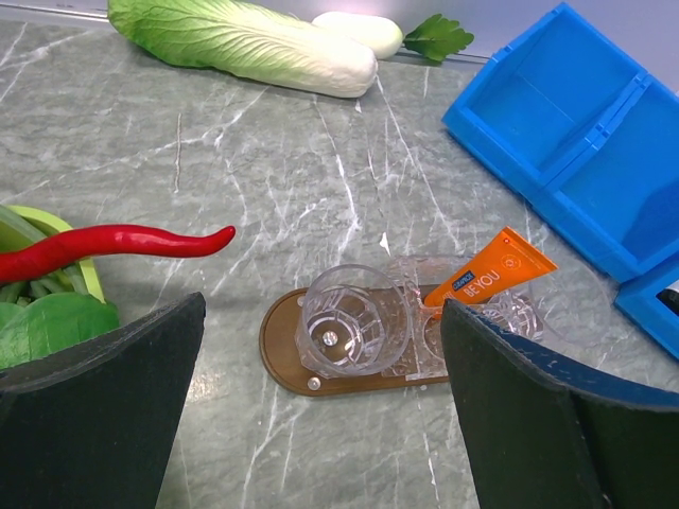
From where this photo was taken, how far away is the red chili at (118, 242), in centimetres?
It's 28.3 centimetres away.

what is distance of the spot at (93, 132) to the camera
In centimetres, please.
It's 43.7 centimetres away.

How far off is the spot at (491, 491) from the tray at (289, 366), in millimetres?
284 millimetres

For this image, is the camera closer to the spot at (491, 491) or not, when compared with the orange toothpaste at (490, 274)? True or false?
True.

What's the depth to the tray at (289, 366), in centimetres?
Its depth is about 36.8 centimetres.

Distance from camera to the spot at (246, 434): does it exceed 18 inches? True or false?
False.

